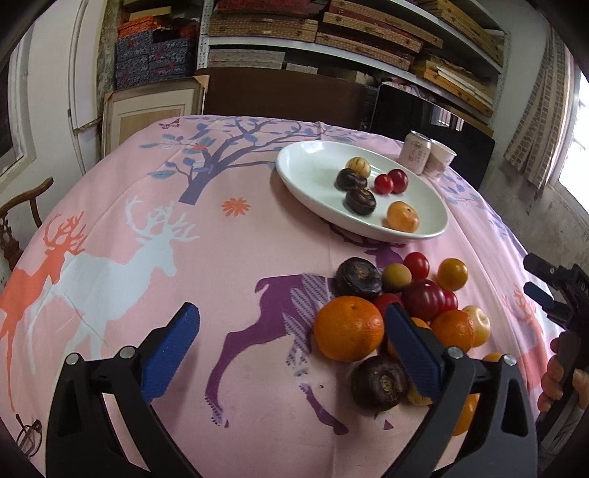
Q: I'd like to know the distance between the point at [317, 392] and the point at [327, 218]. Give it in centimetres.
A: 16.1 cm
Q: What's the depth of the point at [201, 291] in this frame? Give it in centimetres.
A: 16.8 cm
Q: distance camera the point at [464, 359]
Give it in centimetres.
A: 5.7 cm
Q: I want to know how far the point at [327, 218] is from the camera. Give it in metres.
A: 0.227 m
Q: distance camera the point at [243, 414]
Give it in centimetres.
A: 10.7 cm
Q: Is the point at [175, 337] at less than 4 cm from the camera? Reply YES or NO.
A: NO
